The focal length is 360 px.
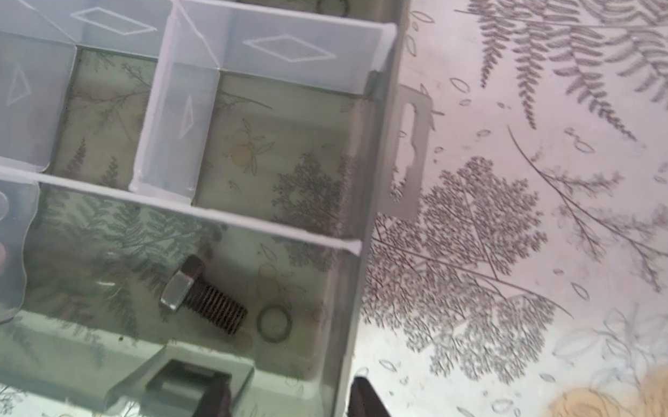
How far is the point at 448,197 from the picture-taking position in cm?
17.1

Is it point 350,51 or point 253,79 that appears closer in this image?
point 350,51

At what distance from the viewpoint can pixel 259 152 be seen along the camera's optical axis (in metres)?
0.166

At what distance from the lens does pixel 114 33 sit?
0.143 m

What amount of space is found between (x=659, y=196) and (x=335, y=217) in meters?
0.141

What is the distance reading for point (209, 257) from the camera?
16.1cm

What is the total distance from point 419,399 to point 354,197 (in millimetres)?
86

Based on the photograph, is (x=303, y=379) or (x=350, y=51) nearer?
(x=350, y=51)

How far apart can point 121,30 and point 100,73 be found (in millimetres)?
37

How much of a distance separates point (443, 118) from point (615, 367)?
12.1 cm

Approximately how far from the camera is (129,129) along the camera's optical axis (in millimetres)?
163

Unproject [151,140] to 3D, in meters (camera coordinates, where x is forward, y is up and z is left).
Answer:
(0.108, 0.020, 0.058)

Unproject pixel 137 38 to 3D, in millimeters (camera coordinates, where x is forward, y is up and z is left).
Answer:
(145, 69, 85)

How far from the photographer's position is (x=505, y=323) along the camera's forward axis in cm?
16.9

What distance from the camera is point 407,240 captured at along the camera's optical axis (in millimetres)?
169

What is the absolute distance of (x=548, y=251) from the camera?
0.565ft

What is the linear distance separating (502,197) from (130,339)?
17.8 centimetres

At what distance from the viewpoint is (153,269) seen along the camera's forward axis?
160 millimetres

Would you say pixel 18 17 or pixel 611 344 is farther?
pixel 611 344

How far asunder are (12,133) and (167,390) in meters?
0.115

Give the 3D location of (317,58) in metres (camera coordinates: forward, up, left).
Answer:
(0.139, 0.055, 0.007)
